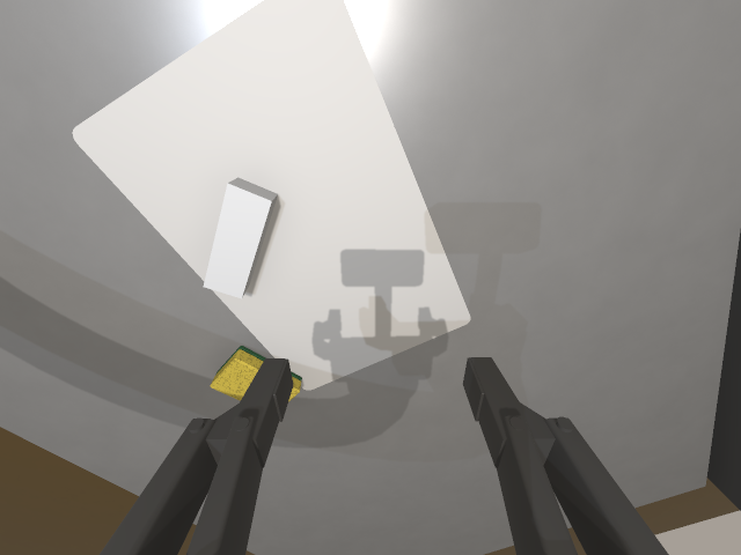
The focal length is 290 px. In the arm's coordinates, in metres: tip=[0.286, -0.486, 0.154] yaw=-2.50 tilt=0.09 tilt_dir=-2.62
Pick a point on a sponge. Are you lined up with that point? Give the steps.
Sponge: pixel (243, 374)
Where the gripper would land: (358, 228)
Gap right in the picture ~ -0.144 m
Gap up in the picture ~ -0.167 m
Picture right, in the arm's axes = (cos(yaw), sin(yaw)) = (cos(-2.50), sin(-2.50)) = (-0.801, -0.598)
Picture up, in the arm's axes = (-sin(yaw), cos(yaw)) = (0.598, -0.801)
Move = gap right * picture right + gap up * picture up = -0.144 * (-0.801, -0.598) + (-0.167) * (0.598, -0.801) = (0.015, 0.220) m
Goal = tip + move = (0.286, -0.486) + (0.015, 0.220) = (0.301, -0.266) m
Distance to move = sqrt(0.015**2 + 0.220**2) = 0.221 m
Lined up (within 0.02 m)? 0.221 >= 0.02, so no
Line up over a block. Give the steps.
Block: pixel (239, 237)
Where the gripper would land: (358, 228)
Gap right in the picture ~ -0.109 m
Gap up in the picture ~ 0.006 m (measured in the arm's xy plane; from this camera angle, the point appears below the landing spot)
Picture right, in the arm's axes = (cos(yaw), sin(yaw)) = (cos(-2.50), sin(-2.50)) = (-0.801, -0.598)
Picture up, in the arm's axes = (-sin(yaw), cos(yaw)) = (0.598, -0.801)
Move = gap right * picture right + gap up * picture up = -0.109 * (-0.801, -0.598) + 0.006 * (0.598, -0.801) = (0.091, 0.060) m
Goal = tip + move = (0.286, -0.486) + (0.091, 0.060) = (0.377, -0.426) m
Distance to move = sqrt(0.091**2 + 0.060**2) = 0.109 m
Already lined up (within 0.02 m)? 0.109 >= 0.02, so no
